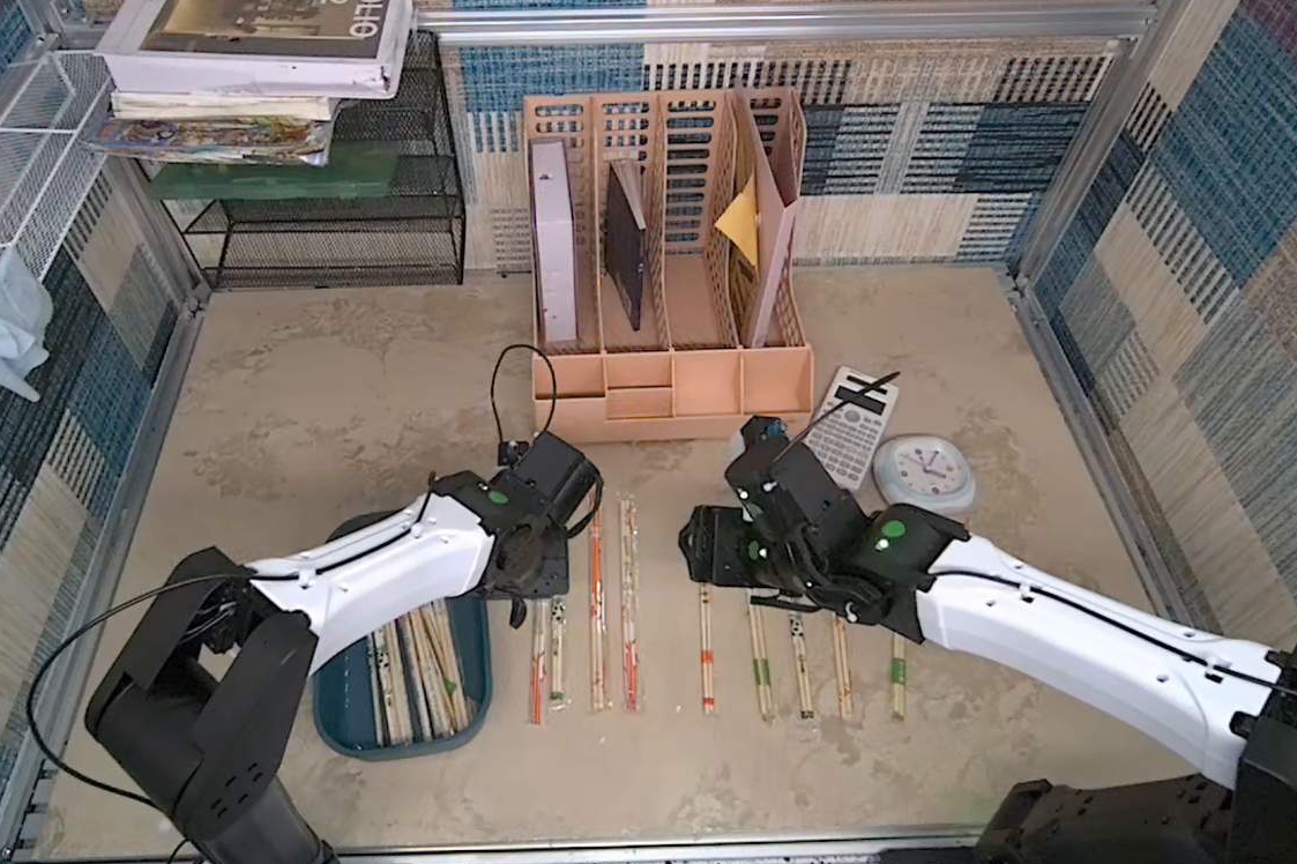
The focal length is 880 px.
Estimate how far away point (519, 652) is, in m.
0.905
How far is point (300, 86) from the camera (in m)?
0.833
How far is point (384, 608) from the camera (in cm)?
55.0
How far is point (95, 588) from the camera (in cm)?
100.8
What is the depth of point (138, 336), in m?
1.144
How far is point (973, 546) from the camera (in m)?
0.572
